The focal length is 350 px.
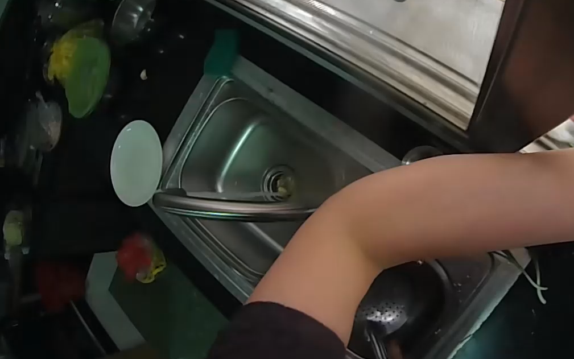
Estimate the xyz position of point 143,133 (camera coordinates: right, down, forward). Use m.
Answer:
(-0.386, -0.112, 0.872)

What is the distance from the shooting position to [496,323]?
0.52m

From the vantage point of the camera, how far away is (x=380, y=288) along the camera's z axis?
682 mm

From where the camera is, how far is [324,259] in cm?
23.0

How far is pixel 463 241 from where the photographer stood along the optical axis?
18.7 cm

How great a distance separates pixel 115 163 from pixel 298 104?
576 millimetres

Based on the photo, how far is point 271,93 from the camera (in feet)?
2.45

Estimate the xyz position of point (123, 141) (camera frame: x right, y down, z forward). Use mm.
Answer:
(-462, -93, 904)

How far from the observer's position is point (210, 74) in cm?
82.2

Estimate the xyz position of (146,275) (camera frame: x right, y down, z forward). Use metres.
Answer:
(-0.704, 0.479, 1.587)

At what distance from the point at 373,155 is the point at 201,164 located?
0.47 meters

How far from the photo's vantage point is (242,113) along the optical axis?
0.91 meters

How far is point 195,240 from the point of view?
0.83 meters

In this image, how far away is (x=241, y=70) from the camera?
31.20 inches
